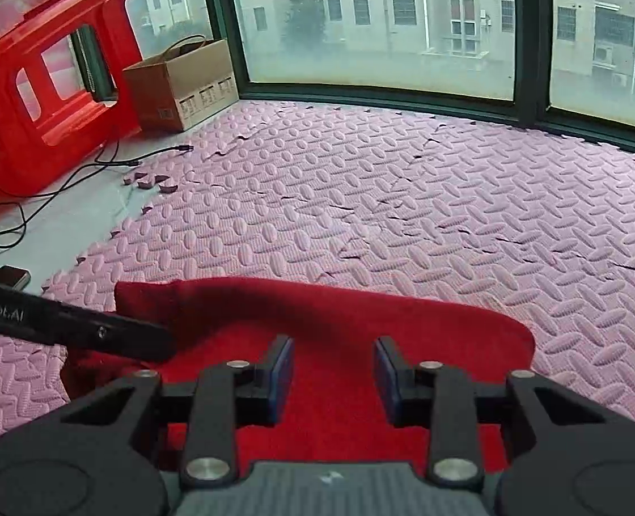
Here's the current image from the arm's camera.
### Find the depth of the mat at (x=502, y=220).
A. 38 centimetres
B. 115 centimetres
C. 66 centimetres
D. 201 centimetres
A

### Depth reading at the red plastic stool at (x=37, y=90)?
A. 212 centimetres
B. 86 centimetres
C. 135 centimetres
B

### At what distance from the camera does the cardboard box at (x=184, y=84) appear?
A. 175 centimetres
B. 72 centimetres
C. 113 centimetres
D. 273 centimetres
B

